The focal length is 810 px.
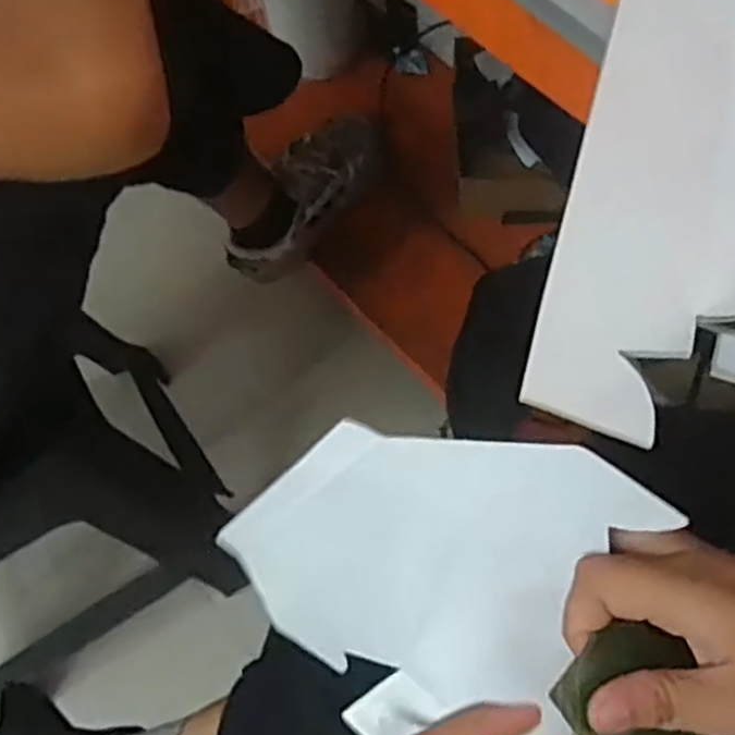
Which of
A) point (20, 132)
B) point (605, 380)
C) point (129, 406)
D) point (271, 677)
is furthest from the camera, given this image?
point (129, 406)

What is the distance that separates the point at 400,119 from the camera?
4.057 ft

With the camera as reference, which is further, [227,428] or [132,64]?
[227,428]

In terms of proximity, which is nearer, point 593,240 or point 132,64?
point 593,240

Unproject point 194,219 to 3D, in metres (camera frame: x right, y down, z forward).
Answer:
(-0.252, -0.223, 1.214)

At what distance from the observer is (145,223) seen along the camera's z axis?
3.949 ft

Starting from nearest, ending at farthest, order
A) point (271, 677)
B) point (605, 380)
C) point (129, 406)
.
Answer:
point (605, 380) < point (271, 677) < point (129, 406)

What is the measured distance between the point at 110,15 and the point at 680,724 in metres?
0.337

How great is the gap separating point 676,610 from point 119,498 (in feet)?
2.060

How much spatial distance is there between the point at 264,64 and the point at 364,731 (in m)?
0.619

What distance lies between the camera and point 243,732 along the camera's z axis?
0.539m

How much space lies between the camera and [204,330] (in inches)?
50.01

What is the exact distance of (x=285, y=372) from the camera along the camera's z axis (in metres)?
1.287

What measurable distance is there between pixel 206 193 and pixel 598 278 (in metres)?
0.688

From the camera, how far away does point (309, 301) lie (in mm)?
1255

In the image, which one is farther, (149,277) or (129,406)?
(149,277)

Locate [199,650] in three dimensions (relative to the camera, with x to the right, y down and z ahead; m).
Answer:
(-0.196, 0.335, 1.047)

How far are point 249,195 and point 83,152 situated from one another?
2.270 ft

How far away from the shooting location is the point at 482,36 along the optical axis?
0.424 m

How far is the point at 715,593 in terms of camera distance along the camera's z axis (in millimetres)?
288

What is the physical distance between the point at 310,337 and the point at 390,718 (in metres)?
0.841

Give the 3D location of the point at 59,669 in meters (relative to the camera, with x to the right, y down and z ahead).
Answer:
(-0.343, 0.335, 1.007)

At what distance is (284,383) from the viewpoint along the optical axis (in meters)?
1.291
